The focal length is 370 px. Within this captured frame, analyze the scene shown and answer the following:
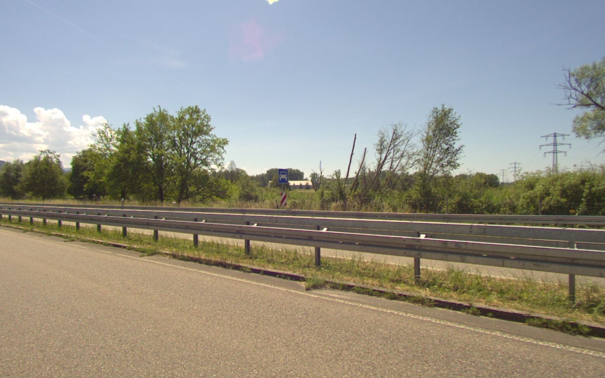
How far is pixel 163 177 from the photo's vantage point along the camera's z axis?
134 feet

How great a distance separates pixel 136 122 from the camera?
42395 mm

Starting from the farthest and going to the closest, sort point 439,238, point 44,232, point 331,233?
point 44,232 > point 331,233 > point 439,238

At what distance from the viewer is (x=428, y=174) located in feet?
91.5

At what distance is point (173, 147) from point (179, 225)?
113ft

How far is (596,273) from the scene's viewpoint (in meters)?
4.59

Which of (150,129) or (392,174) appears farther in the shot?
(150,129)

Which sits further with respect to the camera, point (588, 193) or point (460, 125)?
point (460, 125)

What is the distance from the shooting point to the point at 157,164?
136 feet

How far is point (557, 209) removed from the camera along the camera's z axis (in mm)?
22671

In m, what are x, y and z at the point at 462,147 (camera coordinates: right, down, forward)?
(11.66, -2.98, 28.07)

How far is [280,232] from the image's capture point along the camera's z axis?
7469mm

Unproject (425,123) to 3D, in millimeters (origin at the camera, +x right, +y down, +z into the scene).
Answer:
(9473, -4941, 29523)

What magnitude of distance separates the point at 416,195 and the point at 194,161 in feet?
105

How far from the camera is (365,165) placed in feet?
94.8

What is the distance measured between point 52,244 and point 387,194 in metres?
24.2

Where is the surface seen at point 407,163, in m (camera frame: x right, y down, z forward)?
(8.31, -1.99, 30.16)

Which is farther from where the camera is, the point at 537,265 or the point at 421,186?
the point at 421,186

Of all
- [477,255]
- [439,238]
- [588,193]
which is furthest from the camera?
[588,193]

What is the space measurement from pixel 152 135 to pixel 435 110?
31.4 m

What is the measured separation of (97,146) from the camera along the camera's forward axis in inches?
2068

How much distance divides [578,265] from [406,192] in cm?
2322

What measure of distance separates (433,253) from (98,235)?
35.7ft
